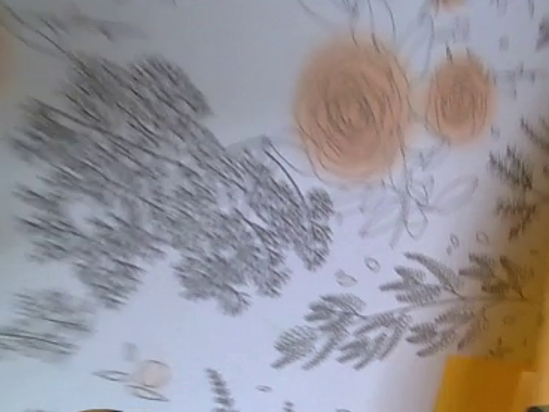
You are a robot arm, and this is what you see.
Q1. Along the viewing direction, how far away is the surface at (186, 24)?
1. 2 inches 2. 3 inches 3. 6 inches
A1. 3. 6 inches

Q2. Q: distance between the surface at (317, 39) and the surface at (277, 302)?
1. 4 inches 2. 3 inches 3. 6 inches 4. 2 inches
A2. 2. 3 inches

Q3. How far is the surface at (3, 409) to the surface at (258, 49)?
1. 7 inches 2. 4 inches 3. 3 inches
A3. 2. 4 inches

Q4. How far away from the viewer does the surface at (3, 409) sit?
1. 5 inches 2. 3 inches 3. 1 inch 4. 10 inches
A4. 1. 5 inches

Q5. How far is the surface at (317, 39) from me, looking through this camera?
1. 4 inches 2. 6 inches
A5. 2. 6 inches

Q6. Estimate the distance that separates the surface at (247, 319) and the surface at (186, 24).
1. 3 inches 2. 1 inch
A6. 1. 3 inches

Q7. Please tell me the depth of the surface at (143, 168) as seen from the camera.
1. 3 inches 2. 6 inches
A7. 2. 6 inches

